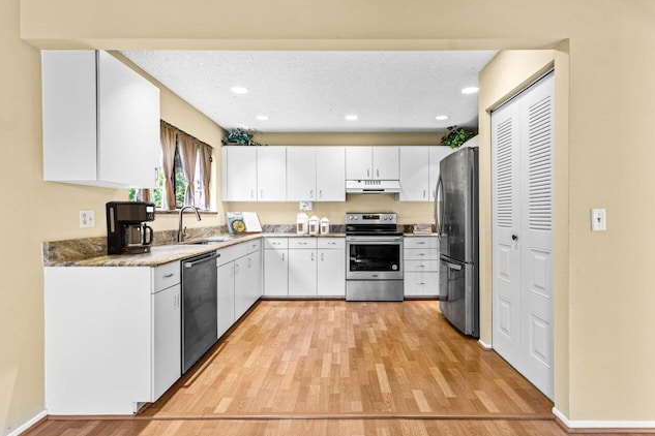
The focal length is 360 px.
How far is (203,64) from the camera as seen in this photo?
304 cm

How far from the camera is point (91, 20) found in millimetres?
1913

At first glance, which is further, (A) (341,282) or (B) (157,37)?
(A) (341,282)

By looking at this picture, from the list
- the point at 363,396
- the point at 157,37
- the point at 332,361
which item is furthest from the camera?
the point at 332,361

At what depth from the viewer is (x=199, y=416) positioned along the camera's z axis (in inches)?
82.6

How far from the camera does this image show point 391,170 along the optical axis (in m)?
5.30

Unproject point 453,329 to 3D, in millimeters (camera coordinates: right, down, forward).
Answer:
(1304, 1148, 3703)

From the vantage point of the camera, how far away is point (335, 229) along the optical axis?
561 centimetres

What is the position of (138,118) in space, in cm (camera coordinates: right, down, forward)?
(-132, -70, 250)

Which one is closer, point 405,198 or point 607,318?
point 607,318

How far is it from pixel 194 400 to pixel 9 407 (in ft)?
3.03

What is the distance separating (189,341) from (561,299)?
96.5 inches

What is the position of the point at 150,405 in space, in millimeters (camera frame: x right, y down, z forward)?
(-1101, 1169, 2236)

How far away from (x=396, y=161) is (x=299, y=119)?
61.8 inches

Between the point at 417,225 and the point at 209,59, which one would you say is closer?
the point at 209,59

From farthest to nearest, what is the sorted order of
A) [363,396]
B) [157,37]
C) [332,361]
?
[332,361]
[363,396]
[157,37]

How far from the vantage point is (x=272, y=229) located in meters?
5.60

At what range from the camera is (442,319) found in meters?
4.05

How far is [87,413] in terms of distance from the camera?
211cm

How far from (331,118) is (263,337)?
9.31ft

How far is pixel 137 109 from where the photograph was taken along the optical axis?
2483mm

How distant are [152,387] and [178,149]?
8.64 feet

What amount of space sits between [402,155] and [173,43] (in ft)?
12.6
